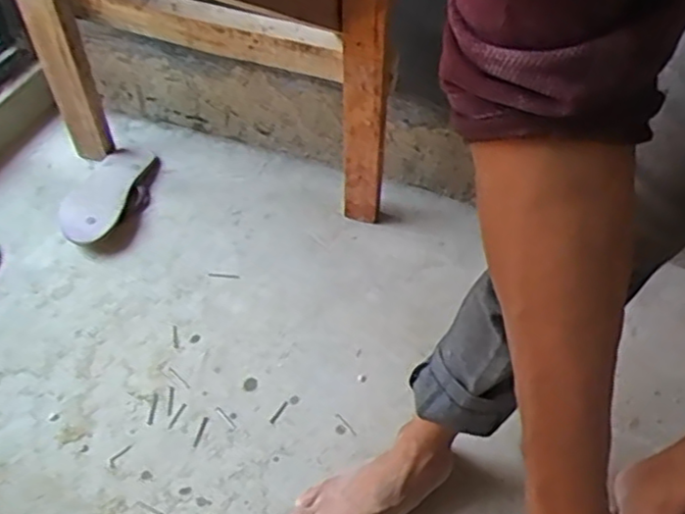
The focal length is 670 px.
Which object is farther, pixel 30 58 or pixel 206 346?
pixel 30 58

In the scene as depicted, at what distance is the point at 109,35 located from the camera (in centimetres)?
98.5

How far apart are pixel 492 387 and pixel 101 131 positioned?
0.752 metres

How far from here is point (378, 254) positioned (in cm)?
104.2

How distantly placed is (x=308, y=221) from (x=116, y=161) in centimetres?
31.3

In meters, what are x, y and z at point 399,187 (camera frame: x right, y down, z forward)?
(0.096, -0.117, 1.139)

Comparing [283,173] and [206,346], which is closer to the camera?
[206,346]

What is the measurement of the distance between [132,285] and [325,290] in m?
0.276

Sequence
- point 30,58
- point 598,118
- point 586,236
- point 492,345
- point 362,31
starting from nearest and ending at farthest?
1. point 598,118
2. point 586,236
3. point 492,345
4. point 362,31
5. point 30,58

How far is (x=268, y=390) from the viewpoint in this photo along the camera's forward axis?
875 millimetres

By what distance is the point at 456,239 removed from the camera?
3.444ft

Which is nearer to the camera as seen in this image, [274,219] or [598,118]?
[598,118]

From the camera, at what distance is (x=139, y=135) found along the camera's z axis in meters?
1.146

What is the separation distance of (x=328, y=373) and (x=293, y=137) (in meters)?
0.436

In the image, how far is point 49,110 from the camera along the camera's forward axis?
112.8 centimetres

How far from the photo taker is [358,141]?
3.086 feet

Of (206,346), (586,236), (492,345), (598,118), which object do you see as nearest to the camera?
(598,118)

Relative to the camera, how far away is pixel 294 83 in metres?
1.093

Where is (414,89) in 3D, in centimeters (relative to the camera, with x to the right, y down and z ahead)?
(10.7, -25.0, 100.5)

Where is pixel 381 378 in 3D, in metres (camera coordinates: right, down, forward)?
(0.053, 0.162, 0.900)

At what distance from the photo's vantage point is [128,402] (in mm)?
845

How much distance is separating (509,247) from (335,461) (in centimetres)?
56.2

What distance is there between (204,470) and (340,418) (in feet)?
0.587
